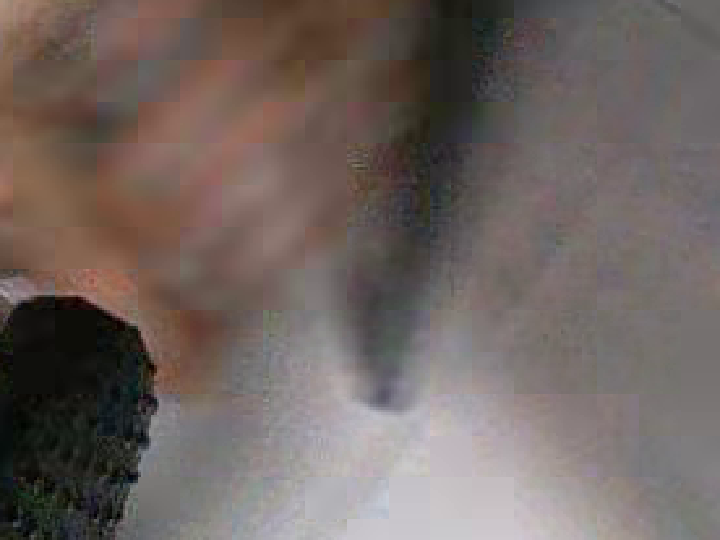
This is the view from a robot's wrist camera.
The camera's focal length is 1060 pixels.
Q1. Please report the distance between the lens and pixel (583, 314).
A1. 67.6 cm

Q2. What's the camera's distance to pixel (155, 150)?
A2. 37.5 cm

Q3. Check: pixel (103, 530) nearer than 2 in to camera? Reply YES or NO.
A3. NO

